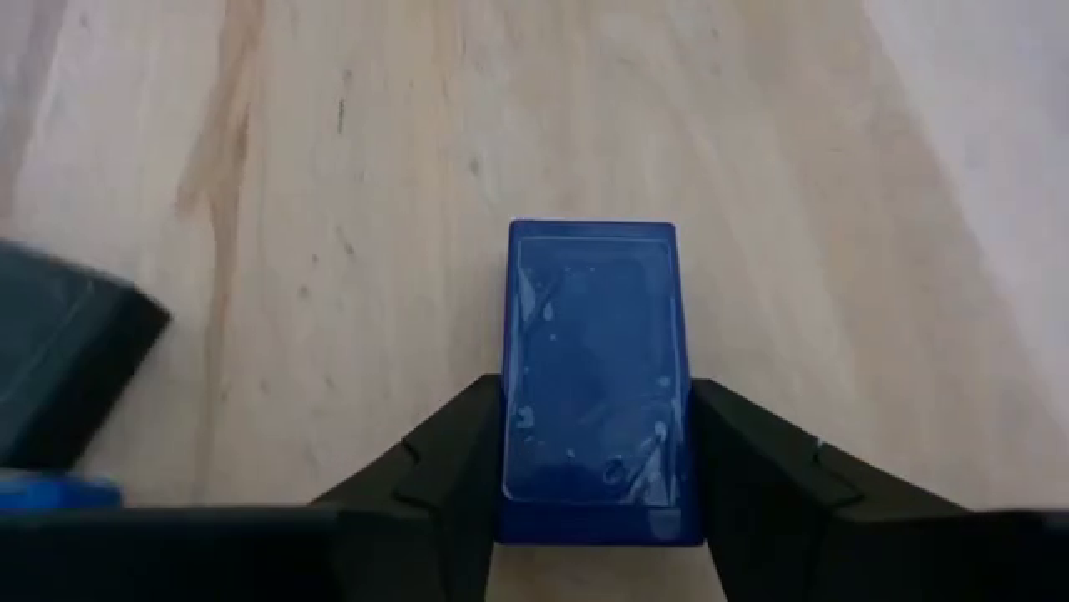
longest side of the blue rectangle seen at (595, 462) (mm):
57
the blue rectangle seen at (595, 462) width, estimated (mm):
32
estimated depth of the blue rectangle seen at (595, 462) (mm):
88
